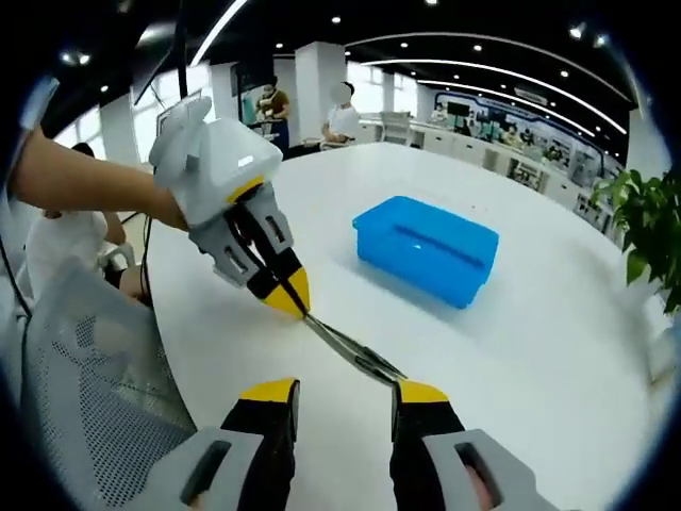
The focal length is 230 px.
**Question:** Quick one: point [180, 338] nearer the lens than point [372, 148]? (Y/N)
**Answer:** Y.

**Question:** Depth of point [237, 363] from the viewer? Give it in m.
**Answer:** 0.184 meters.

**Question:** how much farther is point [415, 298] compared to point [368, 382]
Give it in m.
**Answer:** 0.072 meters.

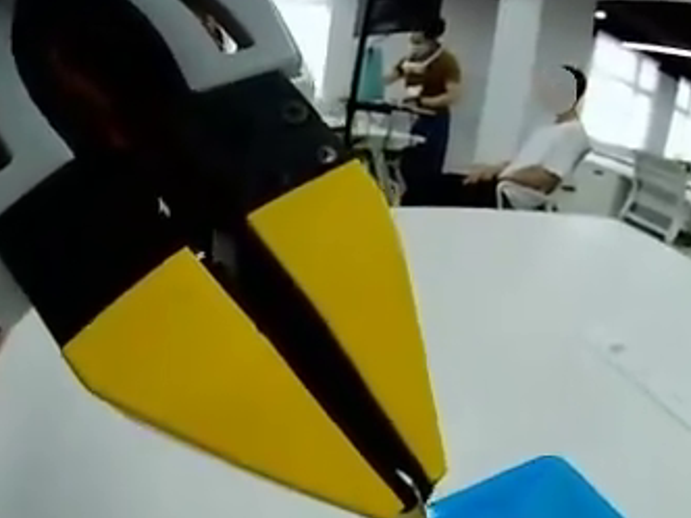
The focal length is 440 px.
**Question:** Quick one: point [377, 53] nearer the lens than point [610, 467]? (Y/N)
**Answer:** N.

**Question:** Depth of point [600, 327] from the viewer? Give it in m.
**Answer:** 0.413 meters.

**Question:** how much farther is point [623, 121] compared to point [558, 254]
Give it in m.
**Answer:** 3.724 meters.

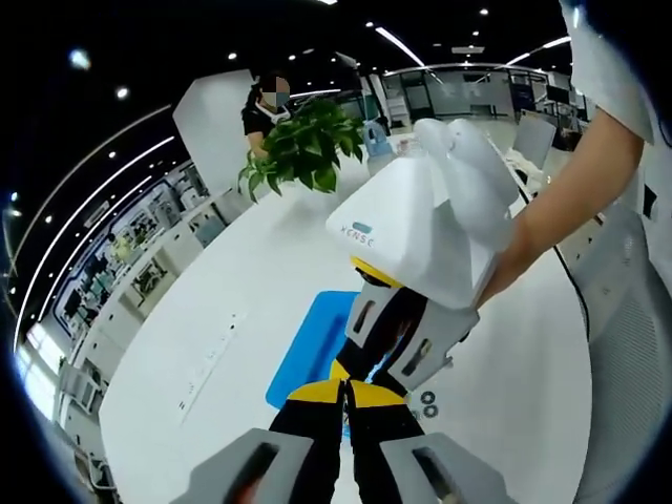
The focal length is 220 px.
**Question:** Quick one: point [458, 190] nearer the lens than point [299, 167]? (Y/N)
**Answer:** Y.

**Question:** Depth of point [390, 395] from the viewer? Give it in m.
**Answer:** 0.088 meters.

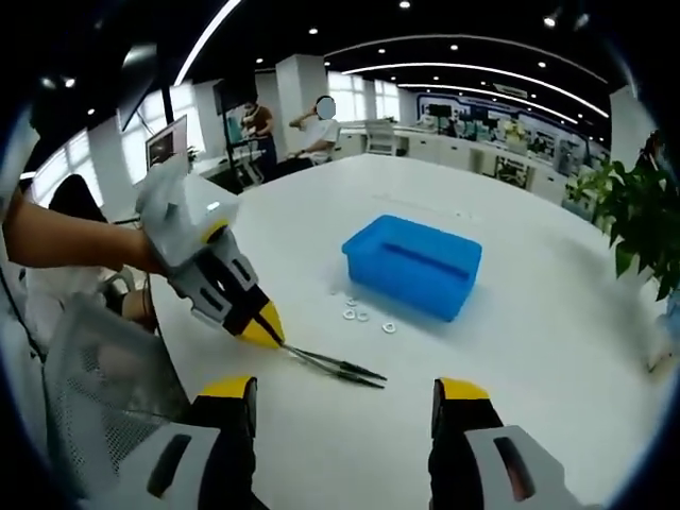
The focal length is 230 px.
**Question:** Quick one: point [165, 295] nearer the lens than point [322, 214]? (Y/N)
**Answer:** Y.

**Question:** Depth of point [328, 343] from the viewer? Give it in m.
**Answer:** 0.241 meters.

